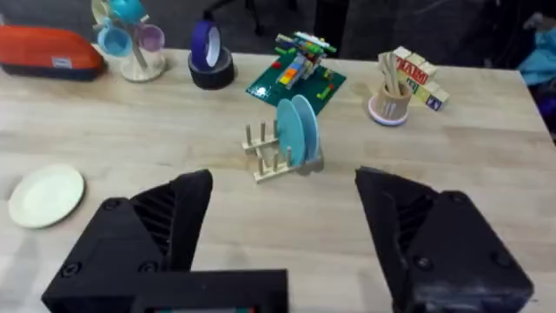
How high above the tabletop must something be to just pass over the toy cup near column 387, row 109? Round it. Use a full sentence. Measured up from the tabletop, the highest point of the toy cup near column 387, row 109 is at 0.07 meters.
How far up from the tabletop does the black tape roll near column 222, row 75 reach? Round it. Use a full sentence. The black tape roll near column 222, row 75 rises 0.05 meters from the tabletop.
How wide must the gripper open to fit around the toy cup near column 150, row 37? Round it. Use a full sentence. The breadth of the toy cup near column 150, row 37 is about 0.05 meters.
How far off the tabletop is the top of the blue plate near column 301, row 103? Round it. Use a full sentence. The top of the blue plate near column 301, row 103 is 0.12 meters above the tabletop.
